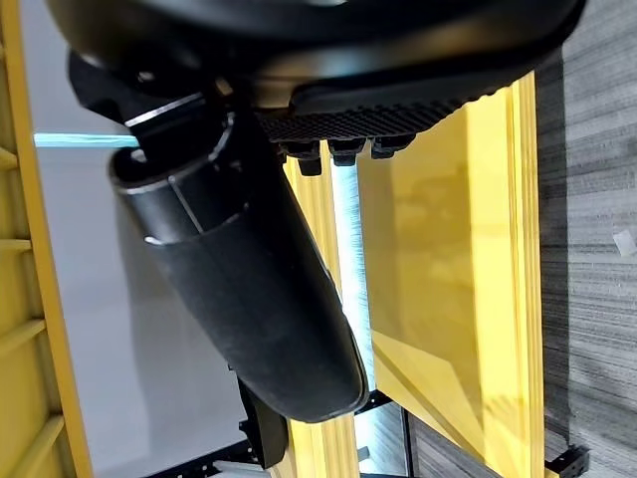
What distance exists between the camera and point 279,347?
71mm

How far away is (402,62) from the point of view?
4.9 cm

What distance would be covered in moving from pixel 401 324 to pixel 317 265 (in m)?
0.707

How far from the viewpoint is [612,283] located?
1.674ft

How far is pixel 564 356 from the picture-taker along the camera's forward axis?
0.569 metres

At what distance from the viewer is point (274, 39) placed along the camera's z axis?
0.044 metres

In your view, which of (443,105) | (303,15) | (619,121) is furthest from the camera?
(619,121)

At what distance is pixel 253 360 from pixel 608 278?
26.92 inches

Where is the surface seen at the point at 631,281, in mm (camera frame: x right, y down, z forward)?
(520, 56, 488)

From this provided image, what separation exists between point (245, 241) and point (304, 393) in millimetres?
48

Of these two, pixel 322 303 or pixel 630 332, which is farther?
pixel 630 332

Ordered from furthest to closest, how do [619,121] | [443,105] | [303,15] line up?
1. [619,121]
2. [443,105]
3. [303,15]

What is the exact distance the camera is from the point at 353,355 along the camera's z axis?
0.285 ft

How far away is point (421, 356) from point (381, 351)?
167mm

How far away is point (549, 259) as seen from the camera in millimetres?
577

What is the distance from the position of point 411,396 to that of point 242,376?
2.466 ft

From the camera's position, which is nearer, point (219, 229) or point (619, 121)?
point (219, 229)

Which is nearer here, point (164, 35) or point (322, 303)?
point (164, 35)

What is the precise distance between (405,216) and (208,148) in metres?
0.678

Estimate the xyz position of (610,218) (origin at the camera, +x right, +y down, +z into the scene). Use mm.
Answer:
(499, -50, 506)

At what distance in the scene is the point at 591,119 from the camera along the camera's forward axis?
514 mm

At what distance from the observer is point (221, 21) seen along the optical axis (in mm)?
40

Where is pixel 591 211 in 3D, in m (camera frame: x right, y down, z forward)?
(0.484, -0.064, 0.526)
